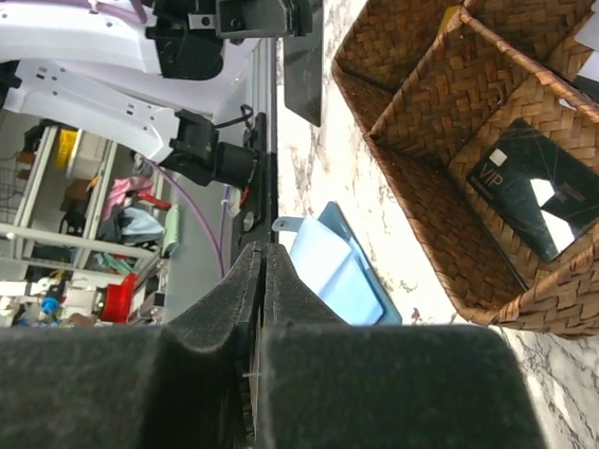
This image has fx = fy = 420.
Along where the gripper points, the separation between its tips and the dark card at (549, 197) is 8 centimeters.
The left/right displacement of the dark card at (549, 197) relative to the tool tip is 16 centimeters to the right.
